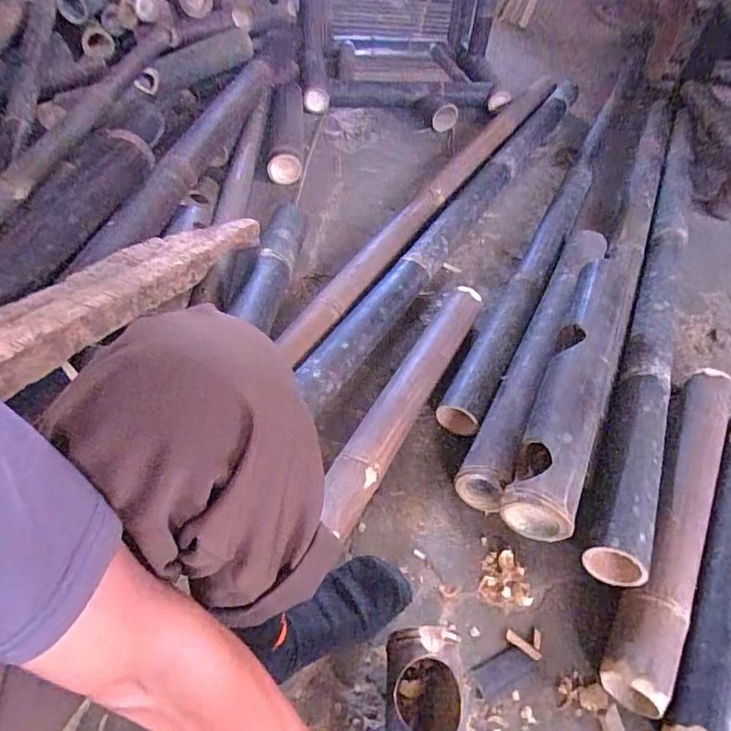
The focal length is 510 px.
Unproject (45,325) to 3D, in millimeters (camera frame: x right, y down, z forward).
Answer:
(-381, -48, 612)

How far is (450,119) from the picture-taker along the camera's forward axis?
59.93 inches

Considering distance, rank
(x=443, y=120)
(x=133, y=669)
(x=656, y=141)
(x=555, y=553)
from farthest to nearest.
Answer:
(x=443, y=120) → (x=656, y=141) → (x=555, y=553) → (x=133, y=669)

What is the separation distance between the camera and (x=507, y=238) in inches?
45.99

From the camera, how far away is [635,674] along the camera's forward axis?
551mm

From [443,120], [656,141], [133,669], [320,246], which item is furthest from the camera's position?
[443,120]

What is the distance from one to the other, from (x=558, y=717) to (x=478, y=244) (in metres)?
0.871

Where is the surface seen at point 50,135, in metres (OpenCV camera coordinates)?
(-0.705, -0.513, 1.146)

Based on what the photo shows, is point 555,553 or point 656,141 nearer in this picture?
point 555,553

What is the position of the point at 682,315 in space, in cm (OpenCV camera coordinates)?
(60.9, -9.6, 98.6)

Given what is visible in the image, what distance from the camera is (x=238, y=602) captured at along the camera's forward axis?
15.24 inches

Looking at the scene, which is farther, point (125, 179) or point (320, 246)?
point (320, 246)

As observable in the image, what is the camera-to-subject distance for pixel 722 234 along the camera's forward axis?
118.7cm

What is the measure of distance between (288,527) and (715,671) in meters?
0.533

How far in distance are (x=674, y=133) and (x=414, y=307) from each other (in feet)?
3.316

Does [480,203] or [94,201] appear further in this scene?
[480,203]

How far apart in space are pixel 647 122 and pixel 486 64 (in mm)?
520

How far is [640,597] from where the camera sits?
0.612 m

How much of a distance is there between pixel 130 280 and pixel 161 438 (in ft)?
1.785

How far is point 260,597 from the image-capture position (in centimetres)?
39.4

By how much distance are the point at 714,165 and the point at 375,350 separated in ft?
3.644

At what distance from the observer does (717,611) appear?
611 millimetres

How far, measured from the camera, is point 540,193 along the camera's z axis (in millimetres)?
1252
